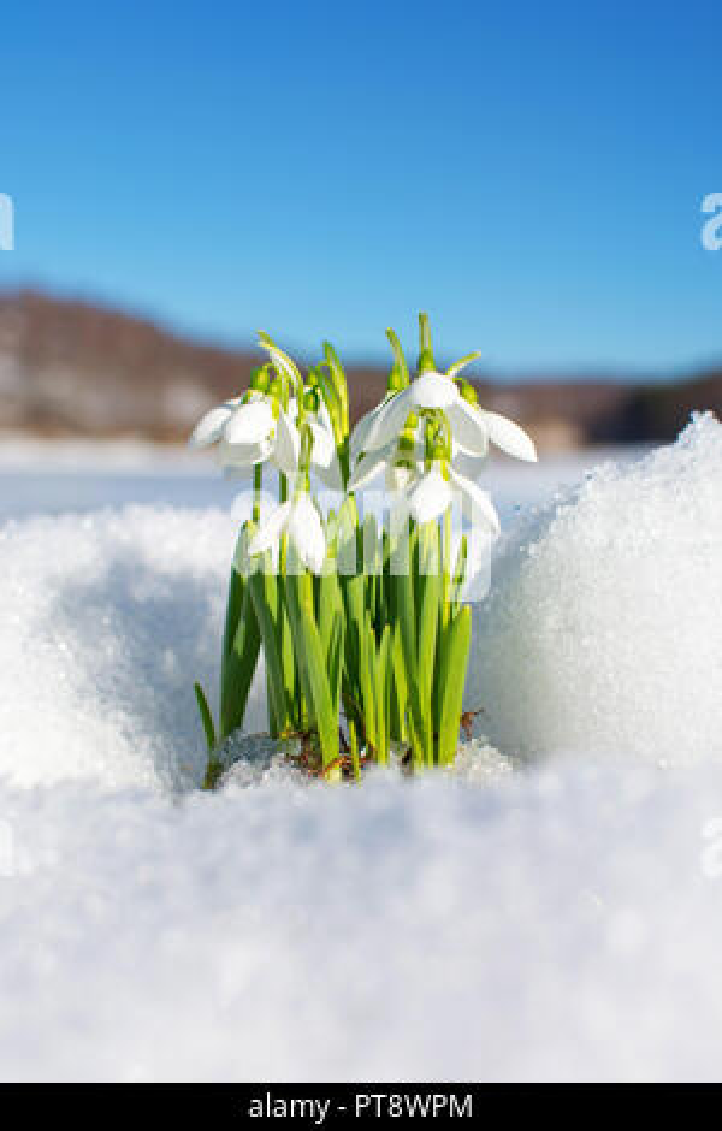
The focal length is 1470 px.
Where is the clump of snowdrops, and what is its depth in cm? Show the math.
Position in the image: (350, 566)
Endpoints: (335, 778), (388, 330)
Size in pixels = √((388 − 335)² + (778 − 330)²) = 451 px
Real size ≈ 13.2 cm
Distance = focal length × real size / size in pixels = 1470 × 13.2 / 451 = 43.0 cm
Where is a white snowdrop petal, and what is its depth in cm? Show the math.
Position in the image: (306, 533)
Endpoints: (299, 496), (316, 571)
Size in pixels = √((316 − 299)² + (571 − 496)²) = 77 px
Real size ≈ 2.1 cm
Distance = focal length × real size / size in pixels = 1470 × 2.1 / 77 = 40.1 cm
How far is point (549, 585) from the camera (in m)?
0.470
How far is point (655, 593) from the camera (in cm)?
45.4
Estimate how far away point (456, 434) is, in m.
0.408
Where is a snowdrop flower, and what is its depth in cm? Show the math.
Position in the image: (456, 415)
Endpoints: (374, 410), (533, 441)
Size in pixels = √((533 − 374)² + (441 − 410)²) = 162 px
Real size ≈ 4.4 cm
Distance = focal length × real size / size in pixels = 1470 × 4.4 / 162 = 39.9 cm
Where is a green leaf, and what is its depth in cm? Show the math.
Position in the image: (314, 665)
Endpoints: (294, 576), (333, 764)
Size in pixels = √((333 − 294)² + (764 − 576)²) = 192 px
Real size ≈ 5.5 cm
Distance = focal length × real size / size in pixels = 1470 × 5.5 / 192 = 42.1 cm
